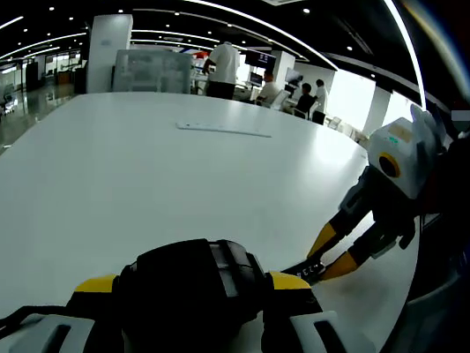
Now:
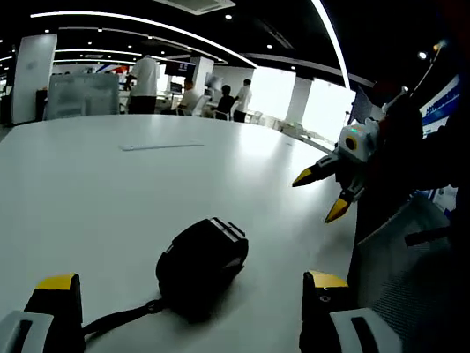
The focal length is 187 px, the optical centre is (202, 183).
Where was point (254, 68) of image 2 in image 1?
[335, 70]
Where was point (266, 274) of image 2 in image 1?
hidden
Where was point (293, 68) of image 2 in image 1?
[372, 76]
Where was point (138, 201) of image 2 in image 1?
[170, 189]
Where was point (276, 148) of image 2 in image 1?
[351, 159]
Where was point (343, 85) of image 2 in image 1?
[420, 104]
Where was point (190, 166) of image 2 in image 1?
[249, 159]
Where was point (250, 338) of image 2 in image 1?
out of view
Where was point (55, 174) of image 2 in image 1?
[94, 144]
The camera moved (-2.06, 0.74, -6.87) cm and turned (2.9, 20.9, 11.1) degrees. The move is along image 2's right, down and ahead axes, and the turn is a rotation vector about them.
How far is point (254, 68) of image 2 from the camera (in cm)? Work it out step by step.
Same point in image 1: (335, 70)
Lens distortion: too large to triangulate
Estimated depth ≈ 584.9 cm
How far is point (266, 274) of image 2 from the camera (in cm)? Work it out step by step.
Same point in image 1: hidden, so can't triangulate
Estimated depth ≈ 20.6 cm
